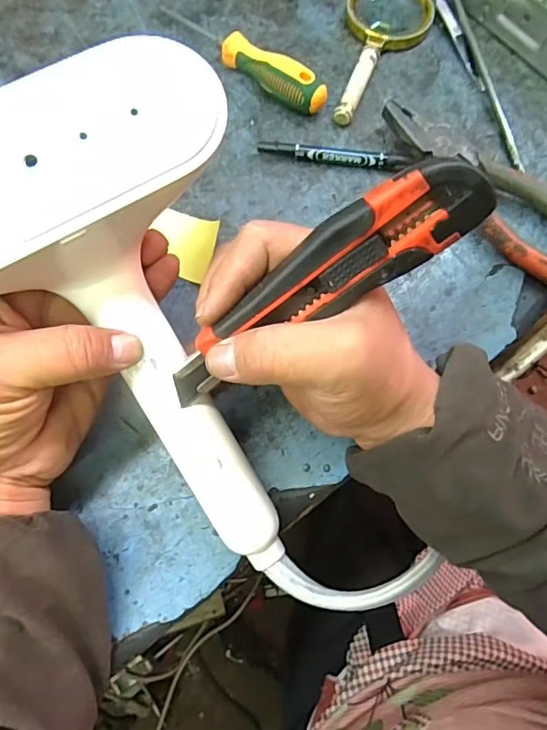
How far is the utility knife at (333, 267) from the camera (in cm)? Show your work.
Opposite edges: (173, 375), (489, 182)
True span across the line of sight: about 16.9 cm
Span in the image = sqrt((489 - 173)^2 + (375 - 182)^2) = 370 px
Focal length: about 520 px
Distance from the camera = focal length * true span / span in the image = 520 * 16.9 / 370 = 23.8 cm
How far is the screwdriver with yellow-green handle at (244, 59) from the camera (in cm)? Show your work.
Opposite edges: (162, 6), (323, 106)
True span across the line of sight: about 14.1 cm
Span in the image = sqrt((323 - 162)^2 + (106 - 6)^2) = 190 px
Distance from the camera = focal length * true span / span in the image = 520 * 14.1 / 190 = 38.6 cm
